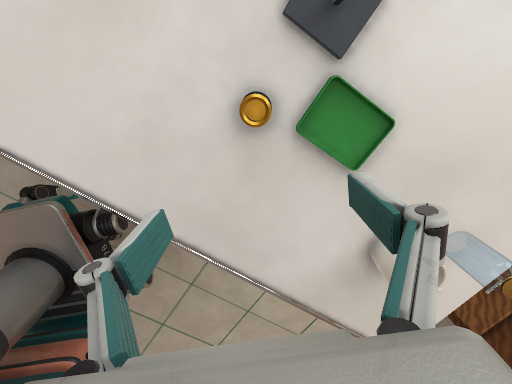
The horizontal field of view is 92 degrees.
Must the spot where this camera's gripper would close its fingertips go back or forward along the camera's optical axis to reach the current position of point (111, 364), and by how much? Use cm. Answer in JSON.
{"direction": "back", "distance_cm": 9.6}

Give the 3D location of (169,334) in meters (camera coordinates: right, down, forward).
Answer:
(-0.571, 0.941, 1.621)

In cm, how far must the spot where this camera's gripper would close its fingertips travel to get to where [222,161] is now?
26.7

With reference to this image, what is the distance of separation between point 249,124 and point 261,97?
0.139ft

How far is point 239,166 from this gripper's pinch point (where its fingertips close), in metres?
0.264

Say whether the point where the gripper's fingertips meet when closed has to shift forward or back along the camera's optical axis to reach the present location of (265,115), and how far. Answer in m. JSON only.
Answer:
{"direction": "forward", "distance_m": 0.198}

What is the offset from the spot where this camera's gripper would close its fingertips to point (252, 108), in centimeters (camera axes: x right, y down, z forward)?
(-0.5, -14.1, 20.6)

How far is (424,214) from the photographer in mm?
105

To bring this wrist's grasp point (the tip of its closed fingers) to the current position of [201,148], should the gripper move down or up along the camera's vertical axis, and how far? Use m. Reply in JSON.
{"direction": "up", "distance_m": 0.086}

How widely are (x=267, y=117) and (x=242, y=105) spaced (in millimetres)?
41

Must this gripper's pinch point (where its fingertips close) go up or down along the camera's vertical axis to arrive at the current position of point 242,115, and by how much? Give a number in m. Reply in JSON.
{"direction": "up", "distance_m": 0.127}

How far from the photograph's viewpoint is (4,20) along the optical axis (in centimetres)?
34.6

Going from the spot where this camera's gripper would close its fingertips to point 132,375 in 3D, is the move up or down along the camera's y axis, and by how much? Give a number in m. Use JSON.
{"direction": "down", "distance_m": 0.024}

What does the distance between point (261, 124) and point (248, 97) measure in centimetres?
4.3

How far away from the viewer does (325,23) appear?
33.8 centimetres

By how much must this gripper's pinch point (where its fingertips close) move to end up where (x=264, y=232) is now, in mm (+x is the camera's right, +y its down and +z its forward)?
(17, 67, 307)

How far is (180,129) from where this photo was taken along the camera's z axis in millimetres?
404

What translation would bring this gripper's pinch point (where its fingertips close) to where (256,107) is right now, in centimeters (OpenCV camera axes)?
(0.1, -14.2, 20.5)

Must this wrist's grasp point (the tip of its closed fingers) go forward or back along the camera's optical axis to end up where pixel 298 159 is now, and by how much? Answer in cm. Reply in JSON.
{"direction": "forward", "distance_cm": 25.2}

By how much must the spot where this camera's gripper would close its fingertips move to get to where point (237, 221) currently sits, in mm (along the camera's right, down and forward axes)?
(-35, 44, 298)
